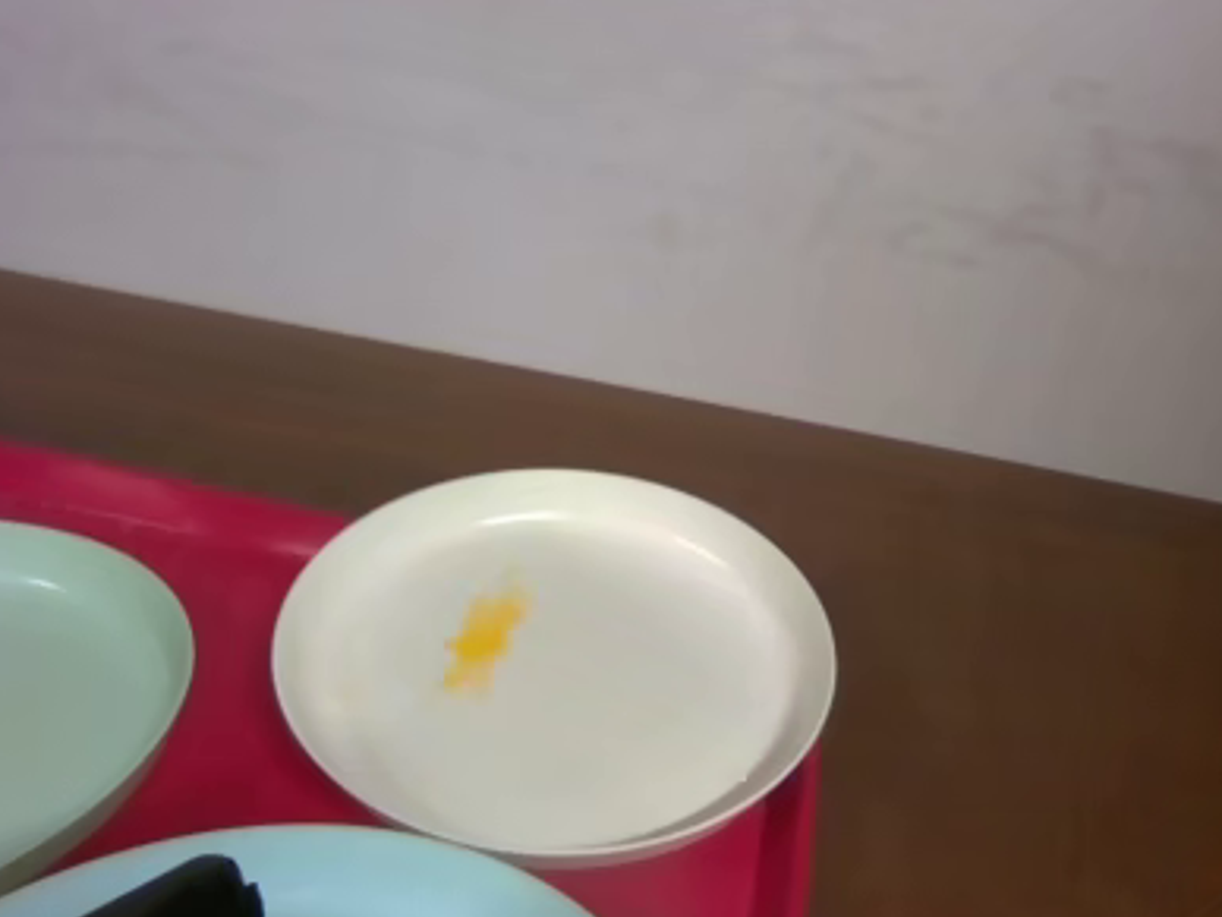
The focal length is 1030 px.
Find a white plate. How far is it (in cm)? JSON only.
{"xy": [552, 657], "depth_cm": 36.5}
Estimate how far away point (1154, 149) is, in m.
0.534
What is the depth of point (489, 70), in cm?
54.3
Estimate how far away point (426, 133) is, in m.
0.561
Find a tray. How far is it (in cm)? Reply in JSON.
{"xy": [700, 905], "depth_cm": 29.4}
